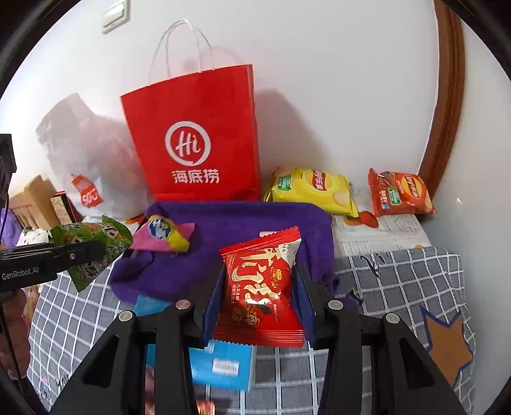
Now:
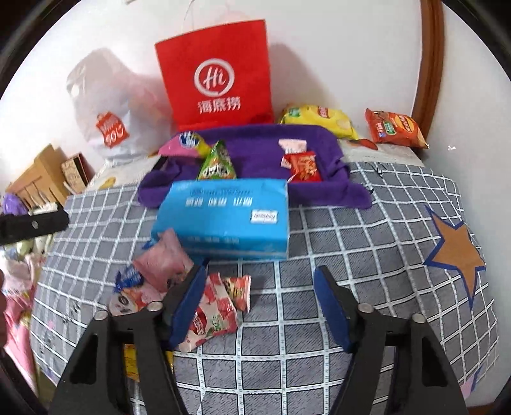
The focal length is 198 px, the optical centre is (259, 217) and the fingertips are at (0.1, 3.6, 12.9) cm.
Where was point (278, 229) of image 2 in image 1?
[238, 380]
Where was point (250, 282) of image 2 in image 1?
[214, 407]
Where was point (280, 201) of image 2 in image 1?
[244, 351]
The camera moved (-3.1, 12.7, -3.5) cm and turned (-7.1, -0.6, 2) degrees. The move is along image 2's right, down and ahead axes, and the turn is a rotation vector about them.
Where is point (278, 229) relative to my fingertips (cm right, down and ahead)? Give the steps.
In image 1: (238, 380)
Lens distortion: too large to triangulate
Estimated depth ≈ 19.1 cm
Right of the camera = (x − centre x) × depth ÷ focal length = (278 − 259) × 19.1 ÷ 198 = 1.8 cm
Down from the camera = (y − centre y) × depth ÷ focal length = (229 − 217) × 19.1 ÷ 198 = 1.2 cm
Offset = (right, down, depth) − fingertips = (1.8, 1.2, 19.1) − (0.1, 3.6, 12.9) = (1.7, -2.4, 6.2) cm
Between the fingers? no
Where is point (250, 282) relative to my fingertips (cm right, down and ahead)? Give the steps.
In image 1: (214, 407)
Lens distortion: too large to triangulate
Estimated depth ≈ 21.2 cm
Right of the camera ≈ -1.0 cm
Down from the camera ≈ 7.3 cm
Offset = (right, down, depth) − fingertips = (-1.0, 7.3, 21.2) − (0.1, 3.6, 12.9) = (-1.1, 3.7, 8.3) cm
Between the fingers? no
